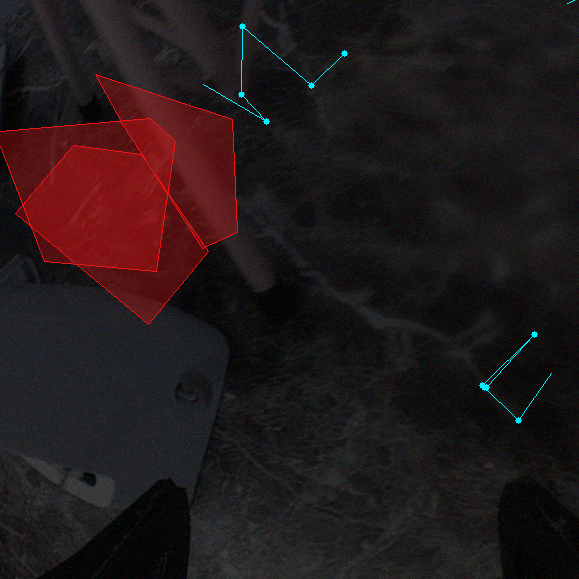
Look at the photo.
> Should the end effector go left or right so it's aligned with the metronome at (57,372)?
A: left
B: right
A
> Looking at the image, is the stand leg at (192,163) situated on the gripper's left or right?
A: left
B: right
A
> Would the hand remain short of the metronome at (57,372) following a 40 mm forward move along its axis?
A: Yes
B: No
A
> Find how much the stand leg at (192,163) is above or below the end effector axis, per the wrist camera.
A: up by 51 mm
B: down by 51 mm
A
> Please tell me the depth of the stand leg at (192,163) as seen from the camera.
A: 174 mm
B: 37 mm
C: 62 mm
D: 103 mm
A
